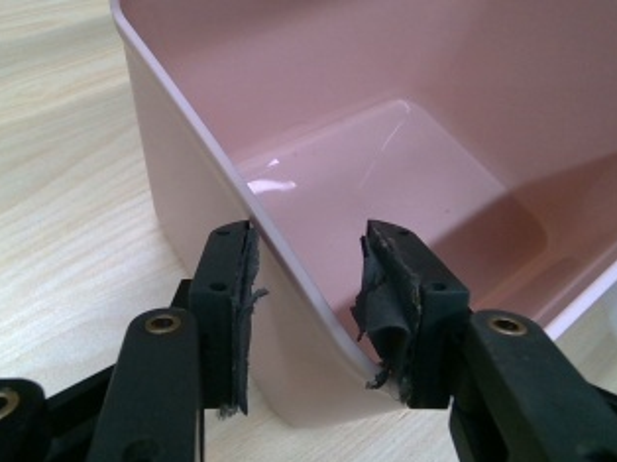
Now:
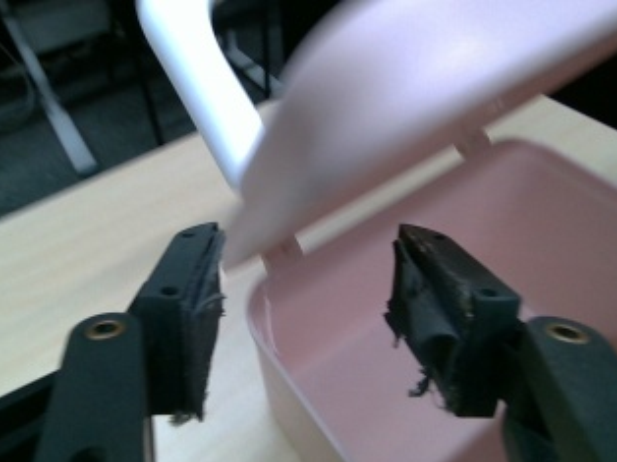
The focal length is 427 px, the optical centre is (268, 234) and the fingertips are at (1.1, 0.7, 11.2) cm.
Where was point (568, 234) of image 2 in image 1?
[537, 47]
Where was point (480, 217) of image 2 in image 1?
[438, 32]
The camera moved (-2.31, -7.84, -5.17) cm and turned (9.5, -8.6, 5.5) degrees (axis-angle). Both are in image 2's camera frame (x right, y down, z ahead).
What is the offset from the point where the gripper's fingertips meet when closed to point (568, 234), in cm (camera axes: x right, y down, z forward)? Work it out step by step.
Same point in image 1: (537, 47)
Lens distortion: small
Corrected for the turn = (537, 47) rotated by (-9.5, 8.6, -5.5) degrees = (597, 83)
Shift in y = 83 - 234 = -151 px
Pixels from centre = 83 - 234 = -151 px
Depth = (focal length * move down - pixels from centre * move ahead) / shift = (427 * (-7.84) - (-151) * (-5.17)) / (-151) = (-3347.68 - 780.67) / (-151) = -4128.35 / (-151) = 27.3 cm
Right of the camera ≈ 19.4 cm
Down from the camera ≈ 0.0 cm
Offset = (right, down, depth) - fingertips = (19.4, 0.0, 27.3) - (1.1, 0.7, 11.2) = (18.3, -0.7, 16.1) cm
Between the fingers? no
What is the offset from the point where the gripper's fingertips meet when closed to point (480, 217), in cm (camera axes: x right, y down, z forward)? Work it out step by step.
Same point in image 1: (438, 32)
Lens distortion: small
Corrected for the turn = (438, 32) rotated by (-9.5, 8.6, -5.5) degrees = (485, 84)
Shift in y = 84 - 217 = -133 px
Pixels from centre = 84 - 234 = -150 px
Depth = (focal length * move down - pixels from centre * move ahead) / shift = (427 * (-7.84) - (-150) * (-5.17)) / (-133) = (-3347.68 - 775.5) / (-133) = -4123.18 / (-133) = 31.0 cm
Right of the camera = (x - centre x) * depth / focal length = (480 - 268) * 31.0 / 427 = 15.4 cm
Down from the camera = (y - centre y) * depth / focal length = (217 - 234) * 31.0 / 427 = -1.2 cm
Offset = (right, down, depth) - fingertips = (15.4, -1.2, 31.0) - (1.1, 0.7, 11.2) = (14.3, -1.9, 19.8) cm
Between the fingers? no
